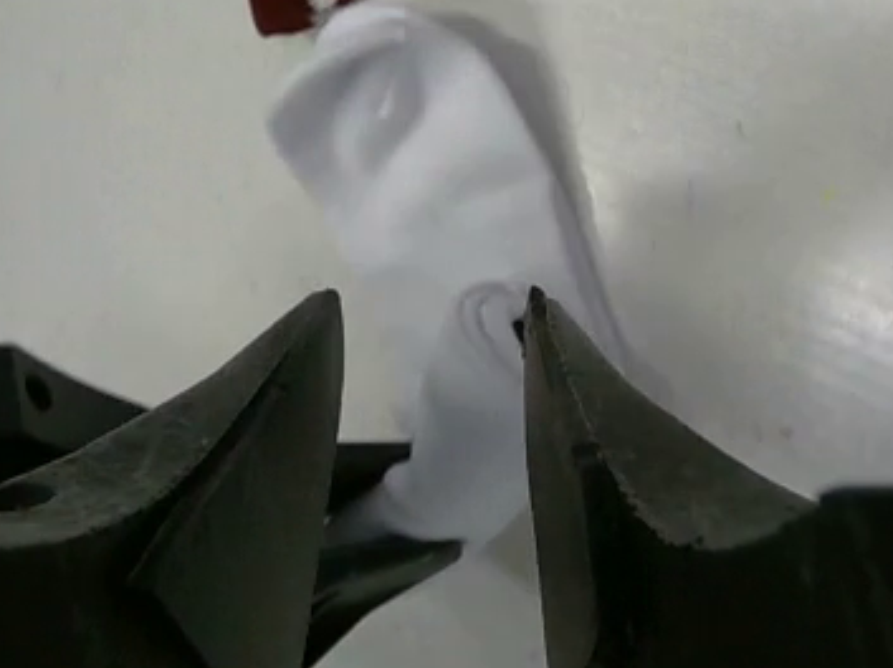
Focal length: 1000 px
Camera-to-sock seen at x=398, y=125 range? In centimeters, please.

Approx. 28.4 centimeters

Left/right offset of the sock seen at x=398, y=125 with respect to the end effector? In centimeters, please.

1.5 centimeters to the left

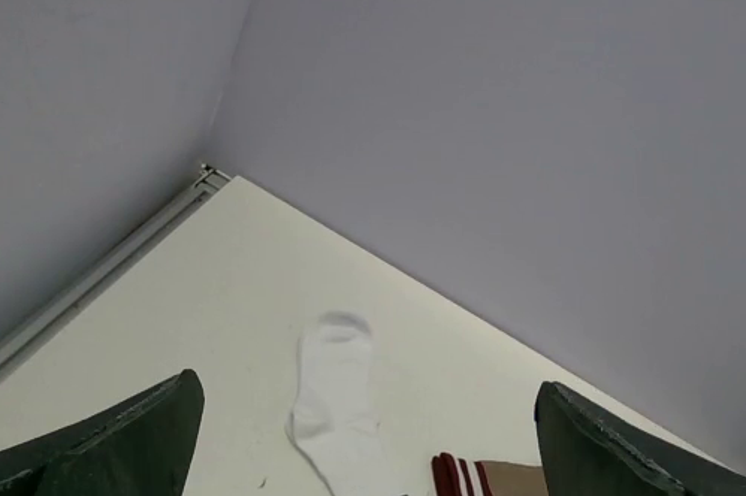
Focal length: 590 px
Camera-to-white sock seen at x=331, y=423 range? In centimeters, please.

Approx. 57.9 centimeters

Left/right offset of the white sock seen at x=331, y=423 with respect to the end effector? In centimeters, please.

5.6 centimeters to the left

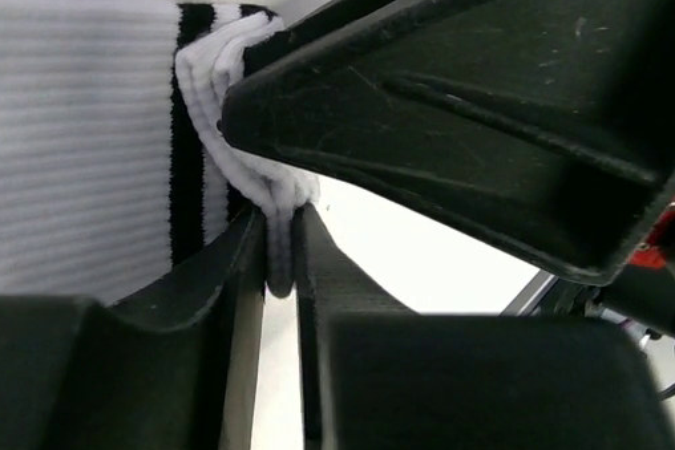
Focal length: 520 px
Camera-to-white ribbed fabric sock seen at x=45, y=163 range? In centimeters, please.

Approx. 10.9 centimeters

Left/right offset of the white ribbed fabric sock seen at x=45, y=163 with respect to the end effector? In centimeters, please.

4.8 centimeters to the left

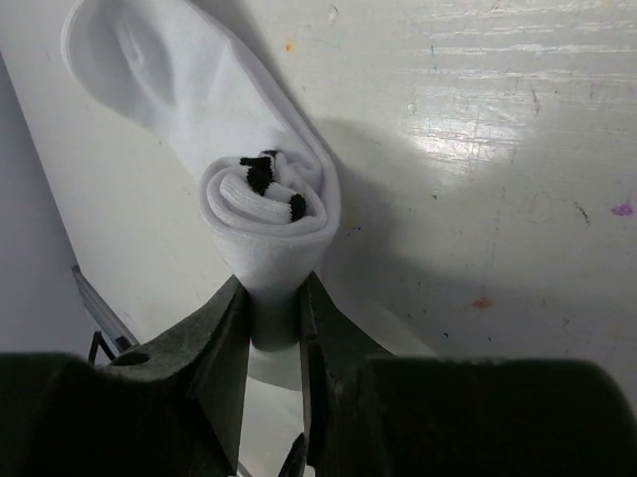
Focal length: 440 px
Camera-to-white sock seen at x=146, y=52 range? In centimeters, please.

Approx. 16.5 centimeters

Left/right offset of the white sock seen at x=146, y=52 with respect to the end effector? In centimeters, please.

5.1 centimeters to the left

